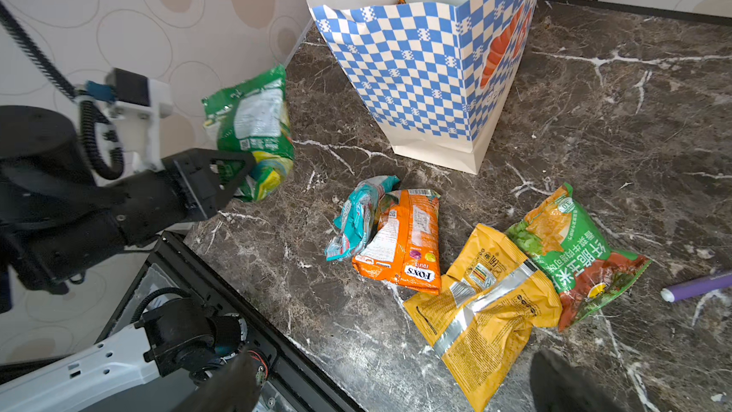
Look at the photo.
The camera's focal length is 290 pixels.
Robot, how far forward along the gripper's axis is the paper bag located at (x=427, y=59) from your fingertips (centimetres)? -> Looks like 24.1 centimetres.
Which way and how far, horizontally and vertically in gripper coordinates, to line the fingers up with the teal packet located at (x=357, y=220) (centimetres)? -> To line the gripper up with the teal packet located at (x=357, y=220) in its own frame, it should move 5.3 centimetres to the left and 10.7 centimetres down.
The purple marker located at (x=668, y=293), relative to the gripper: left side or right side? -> Going by the photo, right.
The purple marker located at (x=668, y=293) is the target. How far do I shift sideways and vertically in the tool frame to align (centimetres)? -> To center the purple marker located at (x=668, y=293) on the tool axis, the gripper moves 32.4 centimetres to the right and 15.0 centimetres down.
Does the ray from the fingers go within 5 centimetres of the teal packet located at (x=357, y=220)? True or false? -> false
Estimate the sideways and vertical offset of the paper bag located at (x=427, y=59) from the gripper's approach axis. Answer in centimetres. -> Aligning the claw with the paper bag located at (x=427, y=59) in the tool frame takes 3.0 centimetres to the right and 8.2 centimetres up.
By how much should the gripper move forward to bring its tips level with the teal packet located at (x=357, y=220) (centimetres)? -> The teal packet located at (x=357, y=220) is 28.3 centimetres ahead.
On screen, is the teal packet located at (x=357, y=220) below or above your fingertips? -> The teal packet located at (x=357, y=220) appears above the fingertips in the picture.
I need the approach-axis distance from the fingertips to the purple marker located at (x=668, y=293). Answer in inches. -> 7.8 inches from the fingertips.
